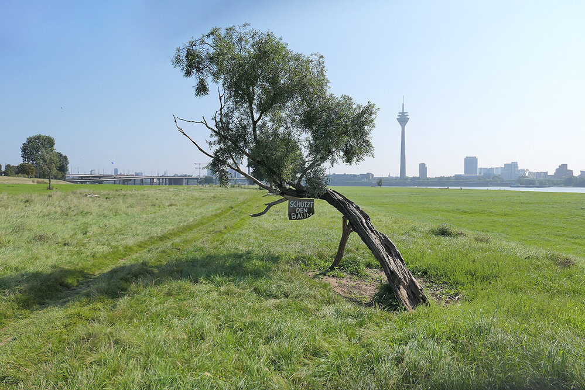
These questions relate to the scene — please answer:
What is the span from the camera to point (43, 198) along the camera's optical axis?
3069 centimetres

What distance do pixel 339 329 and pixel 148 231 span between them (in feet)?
50.4

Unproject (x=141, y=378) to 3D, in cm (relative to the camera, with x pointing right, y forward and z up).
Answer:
(-232, 430, -282)

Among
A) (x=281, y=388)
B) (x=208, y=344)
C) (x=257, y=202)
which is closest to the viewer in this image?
(x=281, y=388)

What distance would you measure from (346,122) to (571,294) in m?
8.88

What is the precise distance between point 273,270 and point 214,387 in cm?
619

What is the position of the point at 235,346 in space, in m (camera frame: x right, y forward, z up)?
(-1.07, 5.28, -2.85)

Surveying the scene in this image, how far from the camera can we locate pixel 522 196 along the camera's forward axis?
2557 inches

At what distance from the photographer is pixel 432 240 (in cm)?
1602

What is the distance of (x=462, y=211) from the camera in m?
38.5

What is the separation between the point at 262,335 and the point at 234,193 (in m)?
63.5

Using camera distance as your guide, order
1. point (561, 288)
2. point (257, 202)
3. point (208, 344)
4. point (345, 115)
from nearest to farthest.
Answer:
1. point (208, 344)
2. point (561, 288)
3. point (345, 115)
4. point (257, 202)

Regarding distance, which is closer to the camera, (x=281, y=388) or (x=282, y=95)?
(x=281, y=388)

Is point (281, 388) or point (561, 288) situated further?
point (561, 288)

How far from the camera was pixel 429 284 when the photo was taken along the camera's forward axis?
955 centimetres

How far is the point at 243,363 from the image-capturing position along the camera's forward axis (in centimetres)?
475

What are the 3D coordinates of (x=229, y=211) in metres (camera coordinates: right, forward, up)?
(-7.17, 31.81, -1.83)

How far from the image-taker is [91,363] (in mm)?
4844

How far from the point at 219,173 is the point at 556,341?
39.2 ft

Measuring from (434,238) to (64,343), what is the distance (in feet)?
56.9

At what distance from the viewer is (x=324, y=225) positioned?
22.3 meters

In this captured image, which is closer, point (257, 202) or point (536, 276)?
point (536, 276)

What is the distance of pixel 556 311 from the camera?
6.29 m
